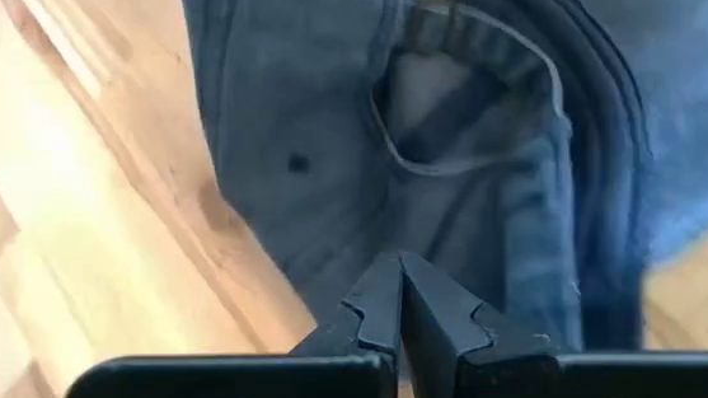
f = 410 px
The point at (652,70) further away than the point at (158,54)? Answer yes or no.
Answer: no
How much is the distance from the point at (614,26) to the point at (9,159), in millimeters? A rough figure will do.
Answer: 341
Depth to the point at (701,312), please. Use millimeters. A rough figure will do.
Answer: 139
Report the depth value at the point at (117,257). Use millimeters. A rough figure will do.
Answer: 231
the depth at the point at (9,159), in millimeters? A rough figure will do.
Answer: 266
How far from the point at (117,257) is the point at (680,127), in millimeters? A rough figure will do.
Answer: 271
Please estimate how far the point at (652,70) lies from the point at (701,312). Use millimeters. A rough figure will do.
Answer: 88
